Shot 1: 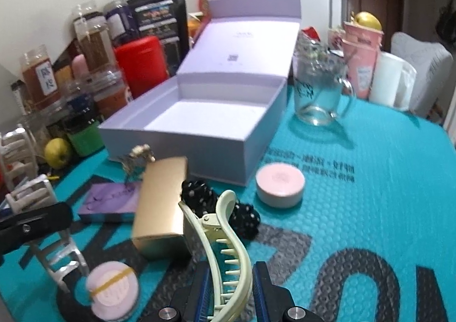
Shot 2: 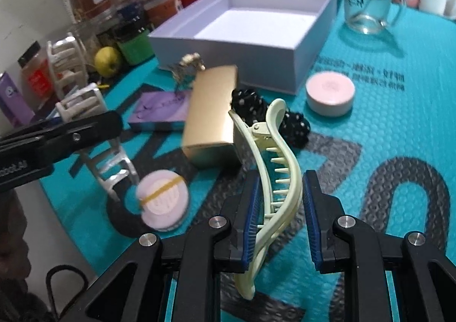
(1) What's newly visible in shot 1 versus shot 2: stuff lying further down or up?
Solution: up
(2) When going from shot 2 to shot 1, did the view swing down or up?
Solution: up
